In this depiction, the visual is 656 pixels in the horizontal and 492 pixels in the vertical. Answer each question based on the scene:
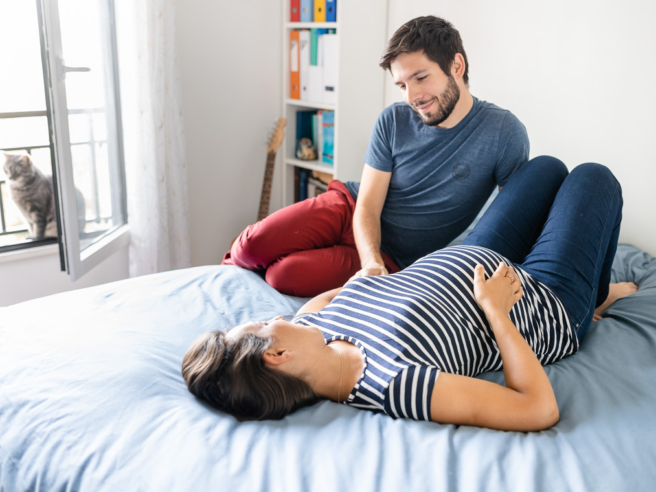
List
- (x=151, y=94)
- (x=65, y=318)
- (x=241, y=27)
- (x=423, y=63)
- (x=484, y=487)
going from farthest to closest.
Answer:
1. (x=241, y=27)
2. (x=151, y=94)
3. (x=423, y=63)
4. (x=65, y=318)
5. (x=484, y=487)

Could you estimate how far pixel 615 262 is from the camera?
183 centimetres

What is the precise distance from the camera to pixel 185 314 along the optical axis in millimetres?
1337

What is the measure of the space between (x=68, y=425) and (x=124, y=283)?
640 mm

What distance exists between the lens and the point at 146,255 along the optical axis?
7.77 feet

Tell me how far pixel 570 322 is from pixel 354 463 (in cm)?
65

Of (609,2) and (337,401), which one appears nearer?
(337,401)

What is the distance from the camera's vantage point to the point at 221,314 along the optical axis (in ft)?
4.46

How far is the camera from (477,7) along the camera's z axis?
2.25 meters

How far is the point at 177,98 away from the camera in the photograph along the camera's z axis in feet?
7.75

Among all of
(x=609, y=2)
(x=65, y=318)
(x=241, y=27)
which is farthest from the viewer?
(x=241, y=27)

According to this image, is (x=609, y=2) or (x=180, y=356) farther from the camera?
(x=609, y=2)

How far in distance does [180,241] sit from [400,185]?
3.80 ft

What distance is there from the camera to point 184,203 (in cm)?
249

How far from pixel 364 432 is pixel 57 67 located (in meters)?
1.46

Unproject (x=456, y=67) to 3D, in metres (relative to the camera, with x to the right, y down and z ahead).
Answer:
(0.39, -0.54, 1.66)

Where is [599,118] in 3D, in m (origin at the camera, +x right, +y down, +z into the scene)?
(1.00, -0.47, 1.99)

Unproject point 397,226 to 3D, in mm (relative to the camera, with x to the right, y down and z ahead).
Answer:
(235, -66, 1836)

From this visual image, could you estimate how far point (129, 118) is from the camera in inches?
88.4

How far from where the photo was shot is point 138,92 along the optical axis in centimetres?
221

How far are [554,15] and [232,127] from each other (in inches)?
60.5

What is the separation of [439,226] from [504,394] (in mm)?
932

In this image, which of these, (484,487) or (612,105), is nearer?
(484,487)
